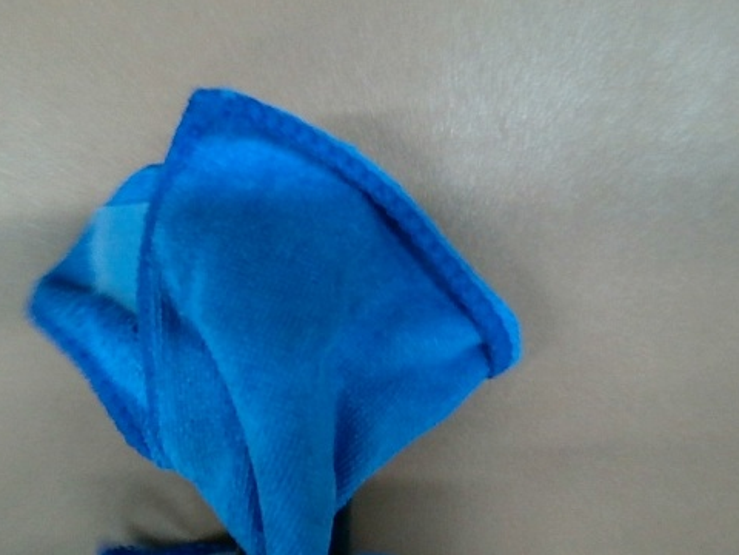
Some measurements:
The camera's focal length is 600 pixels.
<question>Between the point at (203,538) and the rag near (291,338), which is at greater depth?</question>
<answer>Probably the point at (203,538).</answer>
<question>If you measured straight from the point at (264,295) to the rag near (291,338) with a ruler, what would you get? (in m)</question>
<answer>0.013 m</answer>
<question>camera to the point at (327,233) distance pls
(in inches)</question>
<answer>Around 6.0 in.</answer>
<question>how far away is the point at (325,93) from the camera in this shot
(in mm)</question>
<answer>Roughly 154 mm.</answer>
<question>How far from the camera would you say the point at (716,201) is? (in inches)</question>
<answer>6.1 in or so.</answer>
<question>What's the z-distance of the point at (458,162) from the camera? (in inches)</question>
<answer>Approximately 6.1 in.</answer>
